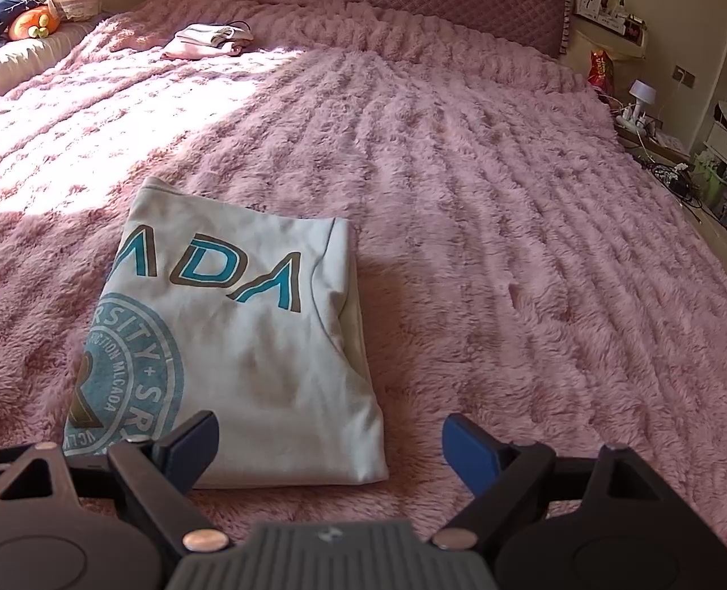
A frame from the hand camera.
Tell me the distance between the camera and the spot at pixel x=526, y=124. In inches, please.
~40.8 in
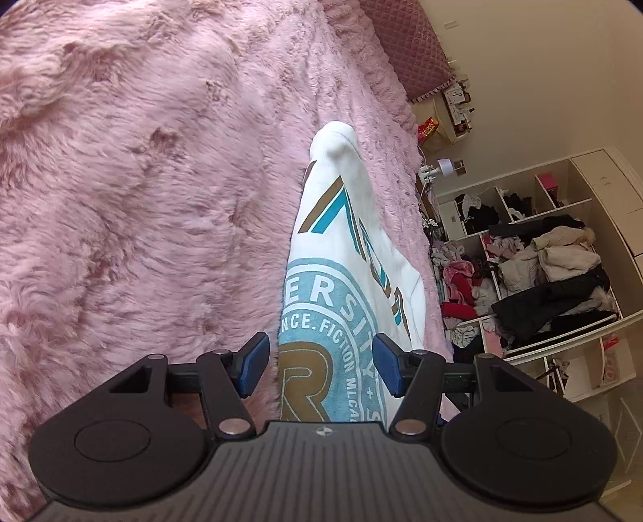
Tell me the distance between the camera and the spot at pixel x=514, y=258. In inches, please.
~79.8 in
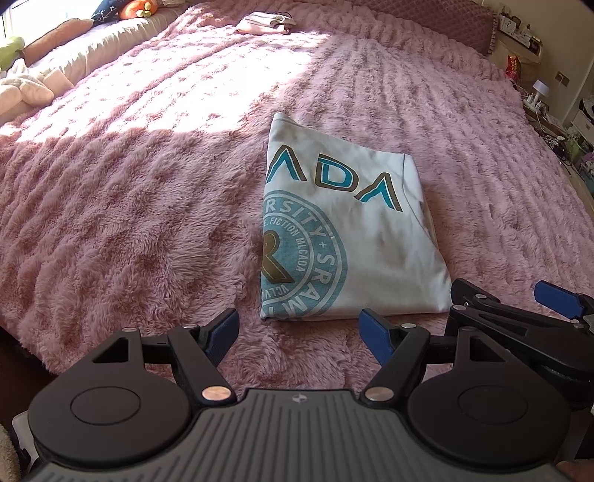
Tell me the distance between the camera and the spot at pixel x=239, y=48. In inches, please.
~33.0 in
